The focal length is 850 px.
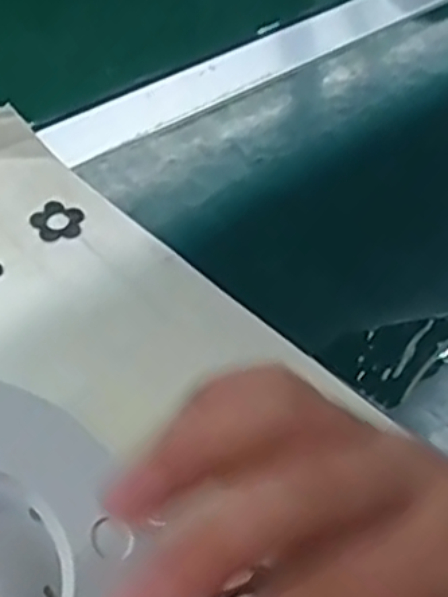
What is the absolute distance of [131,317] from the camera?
0.402m

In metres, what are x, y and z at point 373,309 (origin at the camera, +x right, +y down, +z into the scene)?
(0.076, 0.006, 0.431)

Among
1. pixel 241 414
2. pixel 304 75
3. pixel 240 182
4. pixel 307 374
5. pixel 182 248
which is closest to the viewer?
pixel 241 414

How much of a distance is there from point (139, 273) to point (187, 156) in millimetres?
99

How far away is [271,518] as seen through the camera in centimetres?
15.7

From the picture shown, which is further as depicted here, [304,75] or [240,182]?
[304,75]

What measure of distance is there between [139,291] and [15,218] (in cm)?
7.9

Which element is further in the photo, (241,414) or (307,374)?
(307,374)

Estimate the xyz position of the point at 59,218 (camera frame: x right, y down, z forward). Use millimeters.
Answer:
(-84, -41, 437)

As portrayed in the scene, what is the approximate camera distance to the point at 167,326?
0.403m

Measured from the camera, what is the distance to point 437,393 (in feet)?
1.284

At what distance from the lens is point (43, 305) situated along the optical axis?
398 millimetres

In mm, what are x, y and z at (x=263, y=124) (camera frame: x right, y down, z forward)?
(24, -106, 522)

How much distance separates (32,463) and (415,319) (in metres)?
0.270

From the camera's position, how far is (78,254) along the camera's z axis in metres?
0.426

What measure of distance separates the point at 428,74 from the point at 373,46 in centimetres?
4.8

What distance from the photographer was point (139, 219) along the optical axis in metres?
0.450

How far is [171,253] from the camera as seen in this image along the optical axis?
43.2 cm

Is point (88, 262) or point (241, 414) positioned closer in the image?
point (241, 414)

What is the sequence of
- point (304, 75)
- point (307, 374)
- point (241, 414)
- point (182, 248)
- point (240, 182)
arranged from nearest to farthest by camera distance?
1. point (241, 414)
2. point (307, 374)
3. point (182, 248)
4. point (240, 182)
5. point (304, 75)

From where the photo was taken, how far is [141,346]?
0.391 m

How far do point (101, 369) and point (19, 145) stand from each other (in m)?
0.158

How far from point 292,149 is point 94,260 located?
15.7 centimetres
